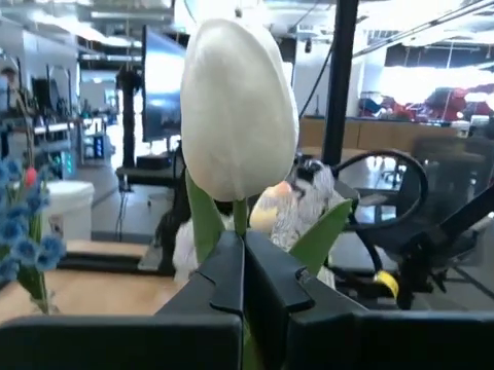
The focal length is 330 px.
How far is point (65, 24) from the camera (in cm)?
485.2
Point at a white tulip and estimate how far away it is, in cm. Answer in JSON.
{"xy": [239, 117], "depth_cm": 9.8}
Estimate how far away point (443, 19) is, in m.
4.269
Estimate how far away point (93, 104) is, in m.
5.302
